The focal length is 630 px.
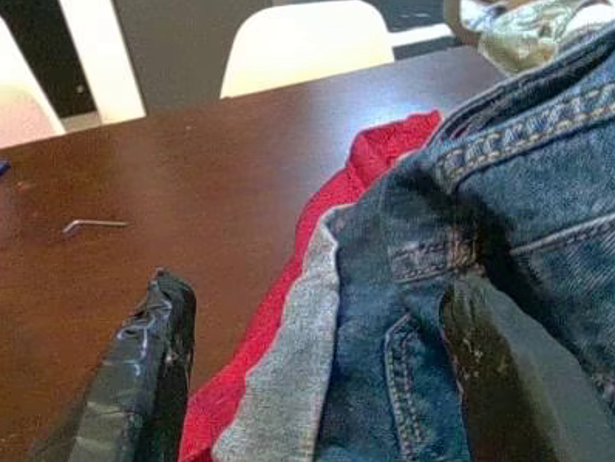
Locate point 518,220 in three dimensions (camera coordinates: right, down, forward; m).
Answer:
(0.056, -0.003, 0.176)

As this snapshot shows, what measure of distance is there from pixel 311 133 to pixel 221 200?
0.122 meters

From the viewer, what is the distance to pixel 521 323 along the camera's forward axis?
0.091m

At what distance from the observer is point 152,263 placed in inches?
16.47

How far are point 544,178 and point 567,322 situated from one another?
0.124 ft

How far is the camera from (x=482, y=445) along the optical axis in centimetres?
8.9

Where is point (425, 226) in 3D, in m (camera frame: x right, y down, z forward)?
(0.042, -0.001, 0.234)

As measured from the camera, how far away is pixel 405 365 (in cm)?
24.9

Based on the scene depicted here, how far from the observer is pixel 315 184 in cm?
47.1

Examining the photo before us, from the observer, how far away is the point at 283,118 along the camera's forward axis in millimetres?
602

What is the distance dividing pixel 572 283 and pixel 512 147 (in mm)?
41

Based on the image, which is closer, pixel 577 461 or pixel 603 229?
pixel 577 461

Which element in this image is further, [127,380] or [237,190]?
[237,190]

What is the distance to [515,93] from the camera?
0.697 ft

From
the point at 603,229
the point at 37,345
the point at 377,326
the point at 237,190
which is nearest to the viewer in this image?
the point at 603,229

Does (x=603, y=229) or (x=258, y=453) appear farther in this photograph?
(x=258, y=453)

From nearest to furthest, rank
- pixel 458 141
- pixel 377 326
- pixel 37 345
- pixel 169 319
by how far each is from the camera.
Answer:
pixel 169 319
pixel 458 141
pixel 377 326
pixel 37 345

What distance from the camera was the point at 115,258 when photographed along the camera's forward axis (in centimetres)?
43.3

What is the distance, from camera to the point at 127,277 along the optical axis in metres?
0.408

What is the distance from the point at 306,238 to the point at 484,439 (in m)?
0.301

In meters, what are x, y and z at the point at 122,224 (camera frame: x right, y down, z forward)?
(-0.142, -0.004, 0.476)

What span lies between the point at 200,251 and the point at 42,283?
0.114 metres

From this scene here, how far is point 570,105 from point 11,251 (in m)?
0.431
